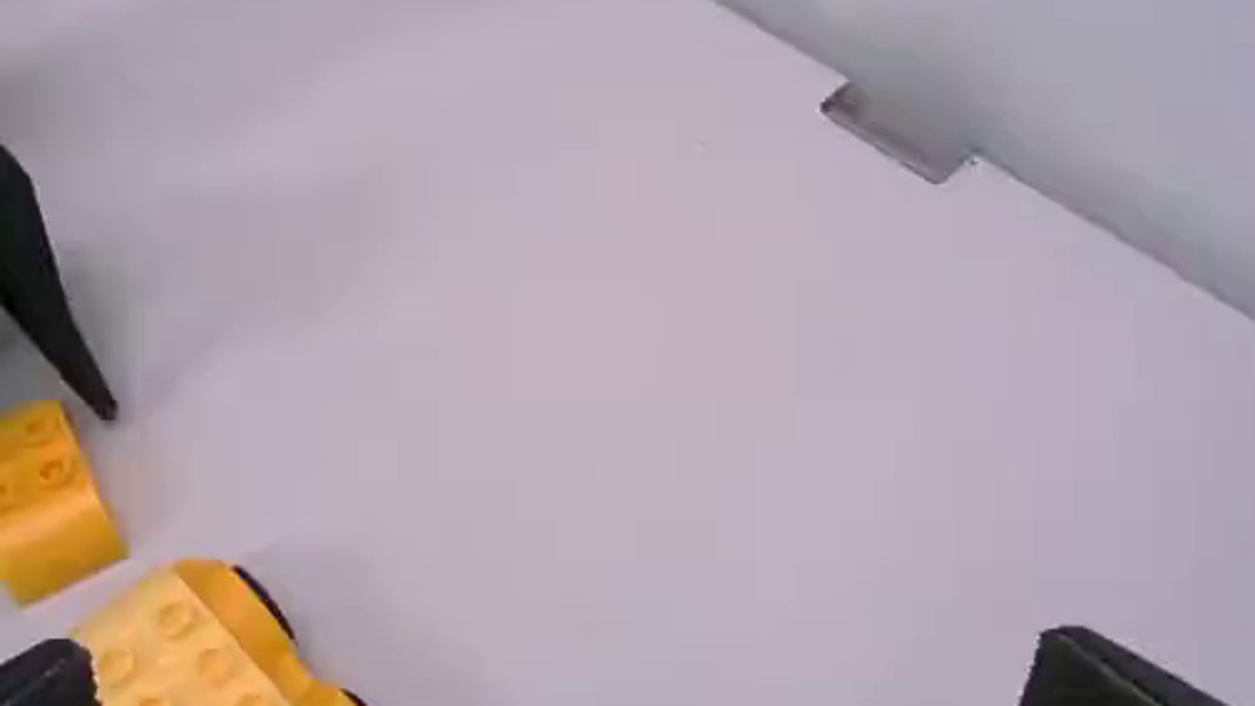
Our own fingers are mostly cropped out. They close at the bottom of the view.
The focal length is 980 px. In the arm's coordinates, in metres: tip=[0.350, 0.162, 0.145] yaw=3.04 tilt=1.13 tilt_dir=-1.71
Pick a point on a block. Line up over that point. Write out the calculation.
Block: pixel (45, 525)
Where the gripper would land: below the picture
Offset right in the picture ≈ -0.133 m
Offset up in the picture ≈ 0.095 m
Picture right, in the arm's axes = (cos(yaw), sin(yaw)) = (cos(3.04), sin(3.04)) = (-0.995, 0.101)
Picture up, in the arm's axes = (-sin(yaw), cos(yaw)) = (-0.101, -0.995)
Move = offset right · picture right + offset up · picture up = -0.133 · (-0.995, 0.101) + 0.095 · (-0.101, -0.995) = (0.123, -0.108) m
Goal = tip + move = (0.350, 0.162) + (0.123, -0.108) = (0.473, 0.054) m
Distance to move = √(0.123² + (-0.108)²) = 0.164 m
Lined up before the move (within 0.02 m)? 0.164 ≥ 0.02, so no
